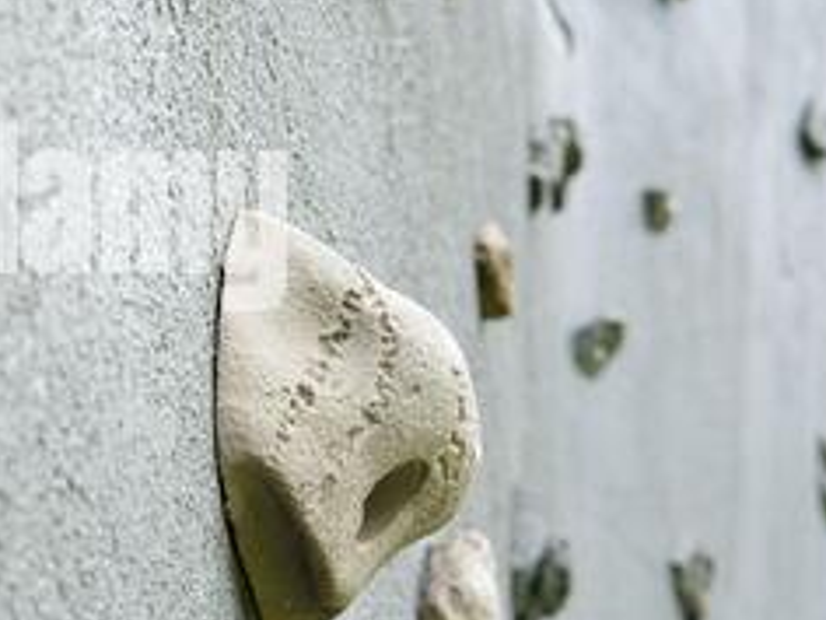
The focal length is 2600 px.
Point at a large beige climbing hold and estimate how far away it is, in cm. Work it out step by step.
Location: (330, 425)
Opposite edges: (313, 239), (344, 607)
Size in the image = sqrt((344 - 313)^2 + (607 - 239)^2) = 369 px
True size ≈ 14.4 cm
Depth = focal length * true size / size in the image = 2600 * 14.4 / 369 = 101.5 cm
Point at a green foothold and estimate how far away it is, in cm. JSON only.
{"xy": [540, 593], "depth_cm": 215.9}
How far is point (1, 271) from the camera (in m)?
0.780
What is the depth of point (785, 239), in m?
2.972
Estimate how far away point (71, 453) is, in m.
0.822
